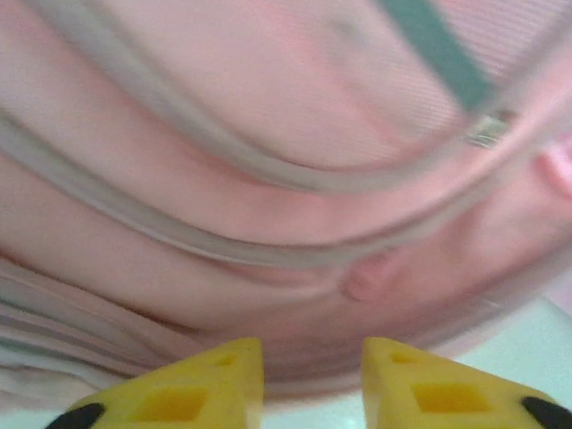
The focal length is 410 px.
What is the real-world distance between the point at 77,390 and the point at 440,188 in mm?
117

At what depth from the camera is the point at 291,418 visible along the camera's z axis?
6.19 inches

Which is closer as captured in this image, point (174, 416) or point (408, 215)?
point (174, 416)

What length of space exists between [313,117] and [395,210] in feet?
0.13

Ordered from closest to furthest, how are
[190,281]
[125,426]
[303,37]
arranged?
1. [125,426]
2. [303,37]
3. [190,281]

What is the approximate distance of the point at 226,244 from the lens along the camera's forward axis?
0.362ft

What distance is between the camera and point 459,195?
116 millimetres

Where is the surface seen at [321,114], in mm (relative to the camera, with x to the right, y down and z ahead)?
(8, -22, 91)

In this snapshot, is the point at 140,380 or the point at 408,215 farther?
the point at 408,215

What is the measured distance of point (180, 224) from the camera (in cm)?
10.5

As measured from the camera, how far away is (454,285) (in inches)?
5.70

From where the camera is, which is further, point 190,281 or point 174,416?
point 190,281

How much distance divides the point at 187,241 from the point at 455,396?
0.231 ft

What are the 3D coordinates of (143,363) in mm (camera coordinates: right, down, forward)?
(-40, 42, 118)

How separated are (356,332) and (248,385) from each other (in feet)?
0.22

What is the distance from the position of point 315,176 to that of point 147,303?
0.06 m

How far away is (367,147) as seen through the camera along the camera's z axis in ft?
0.32

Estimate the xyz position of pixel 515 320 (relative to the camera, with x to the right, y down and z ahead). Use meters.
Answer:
(0.100, 0.046, 0.174)

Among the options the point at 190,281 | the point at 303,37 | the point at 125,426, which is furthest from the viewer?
the point at 190,281

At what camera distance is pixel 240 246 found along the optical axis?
11.1cm

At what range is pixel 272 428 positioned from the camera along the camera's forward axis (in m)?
0.16

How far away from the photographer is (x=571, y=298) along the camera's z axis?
7.04 inches
